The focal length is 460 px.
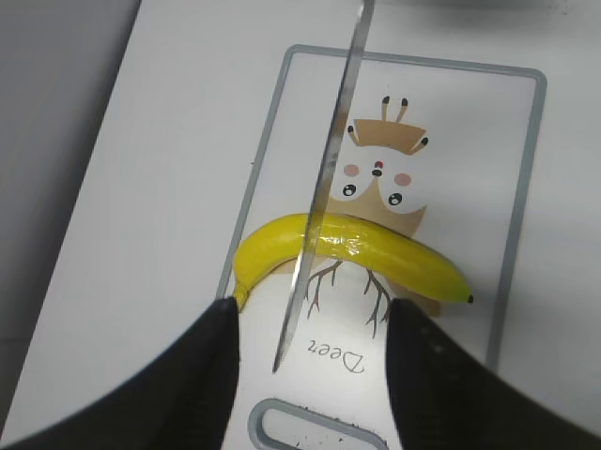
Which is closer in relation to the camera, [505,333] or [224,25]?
[505,333]

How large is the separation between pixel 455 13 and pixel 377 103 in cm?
9.9

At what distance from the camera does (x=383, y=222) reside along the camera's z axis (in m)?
0.370

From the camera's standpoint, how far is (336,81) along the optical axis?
0.400 metres

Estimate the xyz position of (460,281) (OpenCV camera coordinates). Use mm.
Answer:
(111, 50, 329)

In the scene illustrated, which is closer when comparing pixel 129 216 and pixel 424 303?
pixel 424 303

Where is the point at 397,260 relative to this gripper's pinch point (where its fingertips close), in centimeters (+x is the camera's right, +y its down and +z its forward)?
(6.6, 0.3, 21.3)

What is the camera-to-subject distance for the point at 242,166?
40.9cm

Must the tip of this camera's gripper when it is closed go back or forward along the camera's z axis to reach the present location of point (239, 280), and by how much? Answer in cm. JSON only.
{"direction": "forward", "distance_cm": 25.0}

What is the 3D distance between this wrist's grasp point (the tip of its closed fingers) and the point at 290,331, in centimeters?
26.3

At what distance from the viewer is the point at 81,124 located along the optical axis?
46.7 cm

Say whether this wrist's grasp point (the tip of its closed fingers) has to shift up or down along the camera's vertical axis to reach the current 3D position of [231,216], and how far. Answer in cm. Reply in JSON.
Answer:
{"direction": "up", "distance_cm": 2.8}

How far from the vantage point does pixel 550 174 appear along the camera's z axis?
0.353 m

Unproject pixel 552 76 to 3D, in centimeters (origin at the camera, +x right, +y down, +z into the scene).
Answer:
(19.4, -10.5, 36.3)

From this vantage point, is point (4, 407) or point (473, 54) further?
point (4, 407)

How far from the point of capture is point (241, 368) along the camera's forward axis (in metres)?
0.380

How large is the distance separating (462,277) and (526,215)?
0.238 feet

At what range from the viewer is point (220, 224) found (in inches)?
15.99

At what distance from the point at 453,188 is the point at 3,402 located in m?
0.455

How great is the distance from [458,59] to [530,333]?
0.221 m

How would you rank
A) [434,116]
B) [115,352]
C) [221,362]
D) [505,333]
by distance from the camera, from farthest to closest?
[115,352]
[434,116]
[505,333]
[221,362]

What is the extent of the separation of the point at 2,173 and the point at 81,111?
0.096 meters

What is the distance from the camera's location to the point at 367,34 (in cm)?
40.3

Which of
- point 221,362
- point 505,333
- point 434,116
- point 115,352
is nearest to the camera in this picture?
point 221,362

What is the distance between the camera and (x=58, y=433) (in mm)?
64

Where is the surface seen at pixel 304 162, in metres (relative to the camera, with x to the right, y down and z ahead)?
(0.001, -0.042, 0.394)

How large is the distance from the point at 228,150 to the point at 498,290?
251 mm
